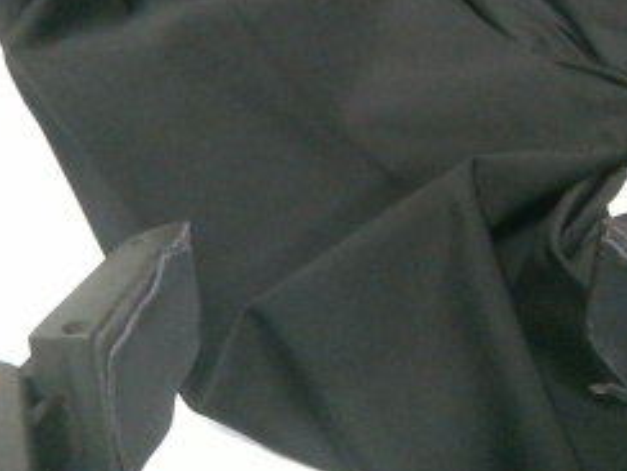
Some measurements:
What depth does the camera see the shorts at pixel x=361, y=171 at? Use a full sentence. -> The shorts at pixel x=361, y=171 lies at roughly 17.3 cm from the camera.
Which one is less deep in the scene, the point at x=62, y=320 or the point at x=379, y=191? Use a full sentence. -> Of the point at x=379, y=191 and the point at x=62, y=320, the one nearer the lens is the point at x=62, y=320.
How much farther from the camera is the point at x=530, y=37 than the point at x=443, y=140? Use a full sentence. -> In this image, the point at x=530, y=37 is behind the point at x=443, y=140 by roughly 3.1 cm.
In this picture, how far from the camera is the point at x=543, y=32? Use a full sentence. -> The range from the camera to the point at x=543, y=32 is 21.8 cm.
